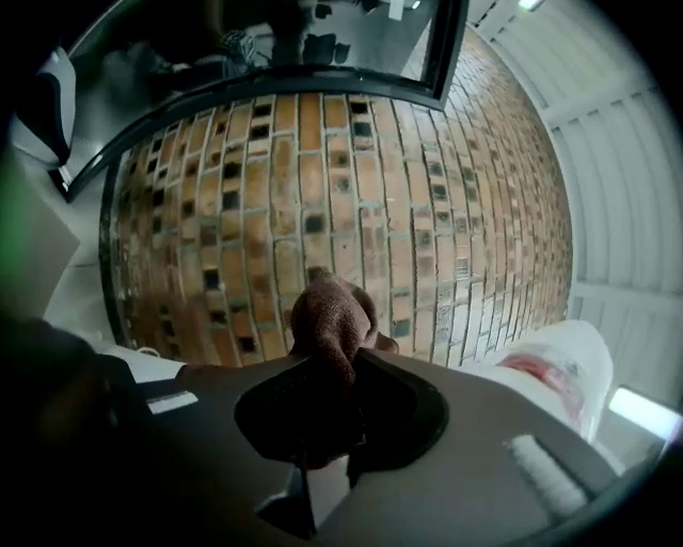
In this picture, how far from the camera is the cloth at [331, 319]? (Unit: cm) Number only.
9.8
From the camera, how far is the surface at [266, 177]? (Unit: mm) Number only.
292
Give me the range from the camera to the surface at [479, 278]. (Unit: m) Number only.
0.371
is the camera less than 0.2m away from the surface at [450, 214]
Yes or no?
no
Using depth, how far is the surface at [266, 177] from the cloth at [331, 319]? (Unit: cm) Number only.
33.2
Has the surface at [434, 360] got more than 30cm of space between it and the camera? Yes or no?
yes
